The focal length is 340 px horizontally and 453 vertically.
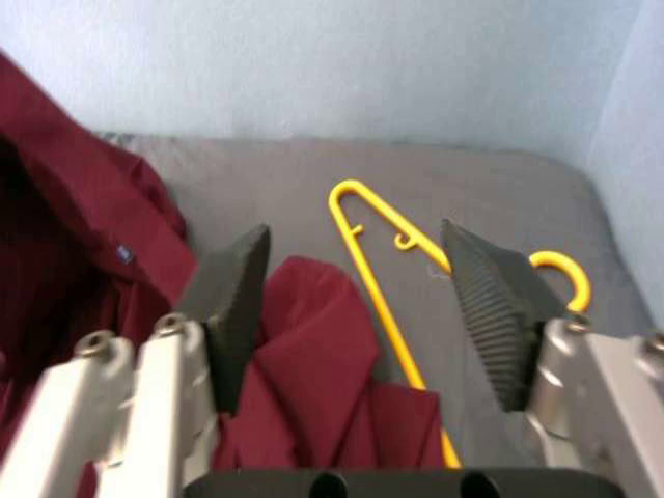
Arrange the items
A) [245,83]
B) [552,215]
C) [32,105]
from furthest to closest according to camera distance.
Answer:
[245,83] → [552,215] → [32,105]

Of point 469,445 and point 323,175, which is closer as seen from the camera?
point 469,445

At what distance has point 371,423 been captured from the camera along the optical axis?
0.274 metres

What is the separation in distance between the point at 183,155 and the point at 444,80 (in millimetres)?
433

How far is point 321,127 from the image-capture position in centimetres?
56.4

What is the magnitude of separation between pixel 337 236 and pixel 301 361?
165 millimetres

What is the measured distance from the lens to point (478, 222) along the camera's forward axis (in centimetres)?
40.0

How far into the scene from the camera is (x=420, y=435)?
0.274 meters

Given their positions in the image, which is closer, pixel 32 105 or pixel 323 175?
pixel 32 105

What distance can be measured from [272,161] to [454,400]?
0.371m

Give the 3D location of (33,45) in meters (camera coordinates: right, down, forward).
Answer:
(-0.560, -0.295, 0.635)

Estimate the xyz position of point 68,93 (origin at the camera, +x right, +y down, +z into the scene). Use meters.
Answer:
(-0.527, -0.240, 0.678)

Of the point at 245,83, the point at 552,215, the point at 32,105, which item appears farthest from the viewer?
the point at 245,83

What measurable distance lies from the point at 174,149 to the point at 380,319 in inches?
17.74

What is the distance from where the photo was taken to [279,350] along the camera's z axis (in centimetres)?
28.7

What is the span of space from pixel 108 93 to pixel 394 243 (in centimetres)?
60.8

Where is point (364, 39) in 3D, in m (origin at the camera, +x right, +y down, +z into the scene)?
(0.052, -0.224, 0.474)

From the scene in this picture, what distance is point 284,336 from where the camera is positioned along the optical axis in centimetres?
29.4

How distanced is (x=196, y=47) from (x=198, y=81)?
45 mm

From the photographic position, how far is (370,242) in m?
0.402

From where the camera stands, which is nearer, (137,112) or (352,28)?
(352,28)

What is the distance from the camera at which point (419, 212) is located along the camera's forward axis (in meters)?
0.422

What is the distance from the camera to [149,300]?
34.4 cm
